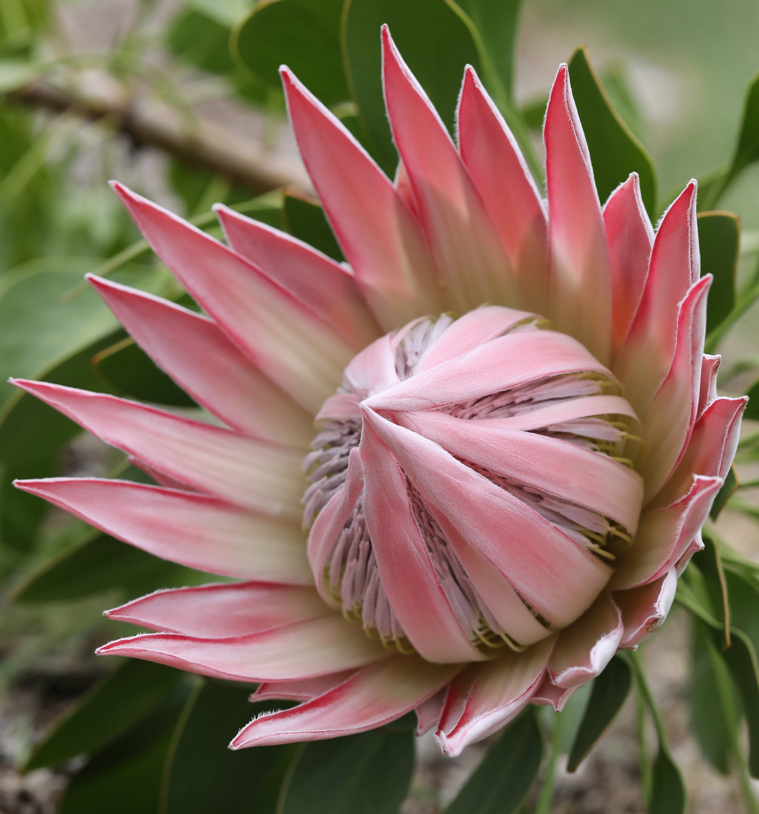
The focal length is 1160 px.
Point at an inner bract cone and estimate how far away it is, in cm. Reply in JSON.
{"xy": [470, 479], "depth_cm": 24.6}
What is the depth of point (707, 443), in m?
0.239
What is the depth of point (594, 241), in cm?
26.6
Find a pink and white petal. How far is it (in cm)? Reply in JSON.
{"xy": [575, 229], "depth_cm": 26.8}
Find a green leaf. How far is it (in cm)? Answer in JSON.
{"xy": [100, 573], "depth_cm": 35.1}
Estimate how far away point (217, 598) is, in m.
0.286
